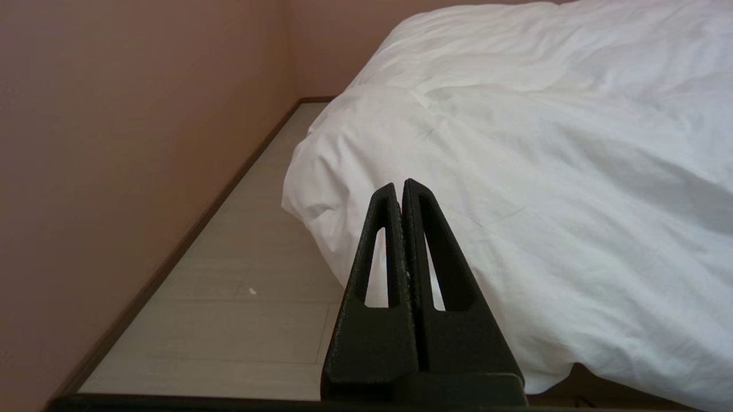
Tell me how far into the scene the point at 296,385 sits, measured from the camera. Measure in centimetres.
88.6 centimeters

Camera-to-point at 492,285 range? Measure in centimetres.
36.2 centimeters

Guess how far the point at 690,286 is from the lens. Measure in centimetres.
38.9 centimeters

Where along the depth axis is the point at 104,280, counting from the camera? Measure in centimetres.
102.2 centimeters

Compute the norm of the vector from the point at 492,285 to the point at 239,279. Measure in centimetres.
95.1 centimeters

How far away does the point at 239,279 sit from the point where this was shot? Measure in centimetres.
114.7 centimeters

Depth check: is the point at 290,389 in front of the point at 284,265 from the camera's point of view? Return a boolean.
true

